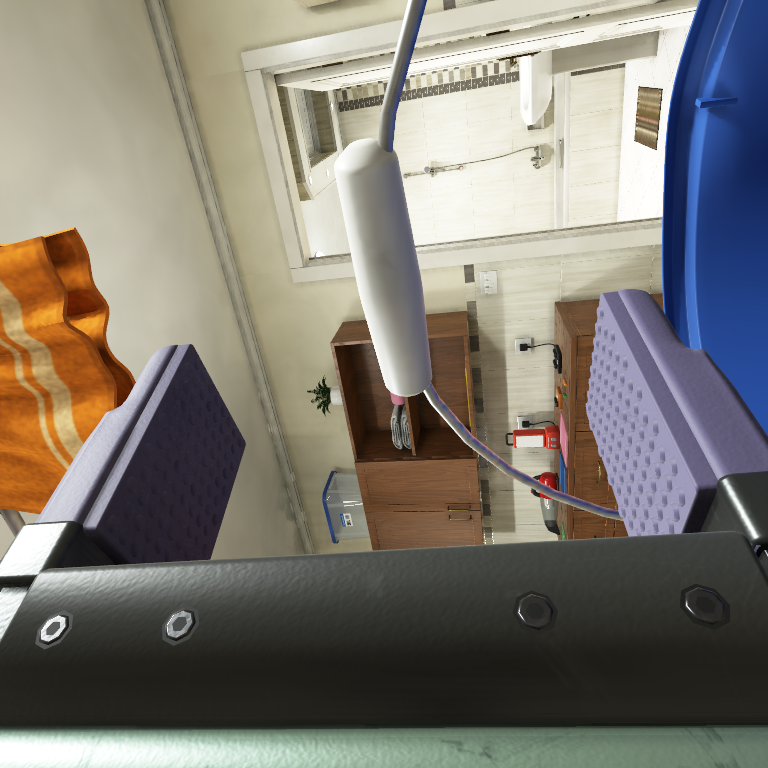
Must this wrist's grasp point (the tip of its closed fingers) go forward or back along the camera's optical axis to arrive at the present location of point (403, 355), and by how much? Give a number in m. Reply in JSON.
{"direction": "forward", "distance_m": 0.044}

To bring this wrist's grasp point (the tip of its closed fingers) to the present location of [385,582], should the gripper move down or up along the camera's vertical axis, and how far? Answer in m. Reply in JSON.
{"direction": "down", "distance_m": 0.026}

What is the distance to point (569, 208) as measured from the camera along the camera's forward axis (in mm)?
4668

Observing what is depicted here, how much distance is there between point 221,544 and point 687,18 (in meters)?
3.392

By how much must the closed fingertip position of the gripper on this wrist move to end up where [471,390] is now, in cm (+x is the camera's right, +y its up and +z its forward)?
(43.7, -3.4, 246.9)

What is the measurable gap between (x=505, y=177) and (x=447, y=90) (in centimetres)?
99.5

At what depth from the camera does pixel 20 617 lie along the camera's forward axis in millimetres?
70

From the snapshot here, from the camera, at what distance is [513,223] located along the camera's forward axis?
543.6 cm

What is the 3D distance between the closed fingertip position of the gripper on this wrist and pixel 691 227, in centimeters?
22.2

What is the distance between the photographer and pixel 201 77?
2391 millimetres

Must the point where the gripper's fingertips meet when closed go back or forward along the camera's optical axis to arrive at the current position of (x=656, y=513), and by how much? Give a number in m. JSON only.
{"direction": "back", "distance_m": 0.042}

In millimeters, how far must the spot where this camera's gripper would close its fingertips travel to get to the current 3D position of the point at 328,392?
2753

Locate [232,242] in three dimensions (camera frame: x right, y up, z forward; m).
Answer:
(-0.803, 0.750, 2.738)

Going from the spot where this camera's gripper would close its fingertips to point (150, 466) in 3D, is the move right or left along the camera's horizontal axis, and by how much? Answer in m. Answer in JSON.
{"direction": "left", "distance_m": 0.051}

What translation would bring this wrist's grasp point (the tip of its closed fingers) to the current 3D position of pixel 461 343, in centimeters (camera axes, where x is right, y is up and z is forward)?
(41.7, 21.8, 267.0)

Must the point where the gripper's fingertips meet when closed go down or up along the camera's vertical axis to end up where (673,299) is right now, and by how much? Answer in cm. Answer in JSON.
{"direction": "up", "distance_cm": 4.4}

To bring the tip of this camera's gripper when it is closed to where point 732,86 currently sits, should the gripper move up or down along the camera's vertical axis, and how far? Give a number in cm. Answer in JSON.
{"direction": "up", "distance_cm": 13.3}

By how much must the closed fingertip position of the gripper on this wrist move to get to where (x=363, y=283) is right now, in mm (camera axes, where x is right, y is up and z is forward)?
(-10, 30, 28)

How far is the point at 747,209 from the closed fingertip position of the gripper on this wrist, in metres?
0.233

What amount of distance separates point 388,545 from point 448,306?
1494 mm
